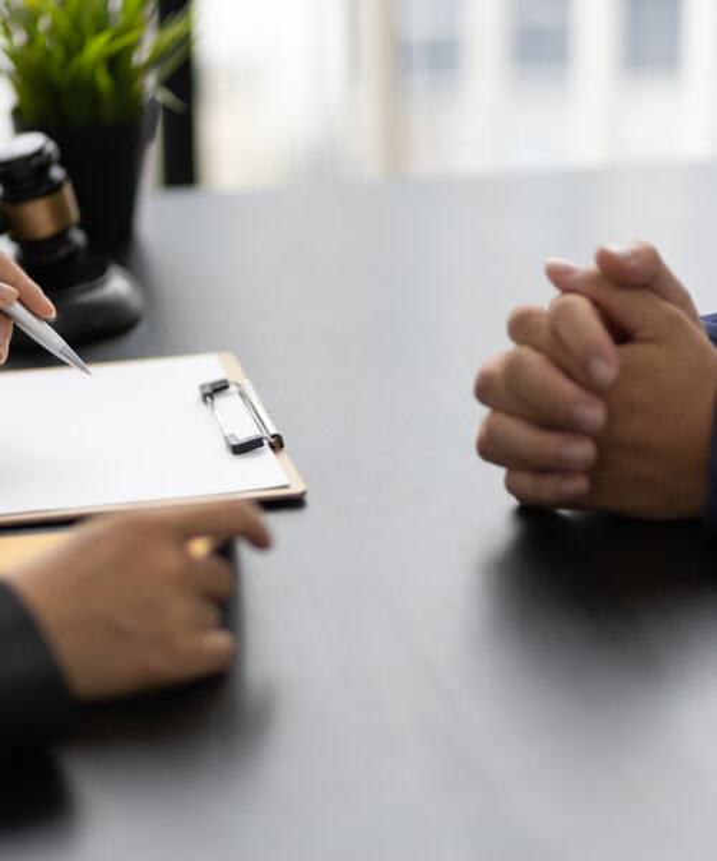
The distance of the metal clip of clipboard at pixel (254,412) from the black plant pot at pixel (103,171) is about 63.9 cm.
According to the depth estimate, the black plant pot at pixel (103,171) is 182.9 cm from the camera.
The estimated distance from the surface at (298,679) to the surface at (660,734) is 19.1 cm.
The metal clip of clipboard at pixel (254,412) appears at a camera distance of 127.0 cm.
